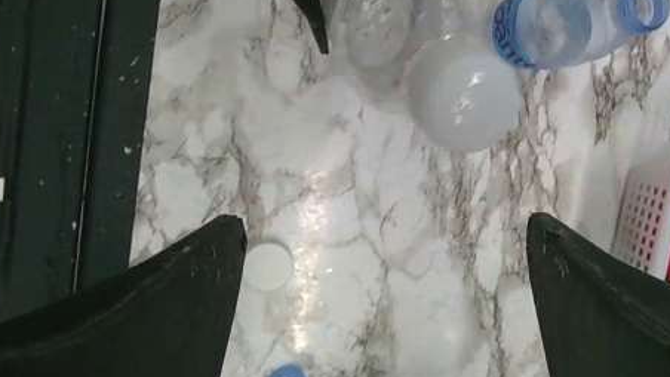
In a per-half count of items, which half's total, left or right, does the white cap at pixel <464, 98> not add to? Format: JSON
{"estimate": "left"}

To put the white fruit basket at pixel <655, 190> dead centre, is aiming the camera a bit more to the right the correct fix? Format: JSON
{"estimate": "yes"}

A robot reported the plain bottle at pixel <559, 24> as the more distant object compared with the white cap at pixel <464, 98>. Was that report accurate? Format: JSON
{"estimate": "yes"}

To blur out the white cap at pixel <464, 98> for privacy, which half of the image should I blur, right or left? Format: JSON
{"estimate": "right"}

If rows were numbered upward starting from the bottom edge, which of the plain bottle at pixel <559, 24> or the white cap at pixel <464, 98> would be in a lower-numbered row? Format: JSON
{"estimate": "the white cap"}

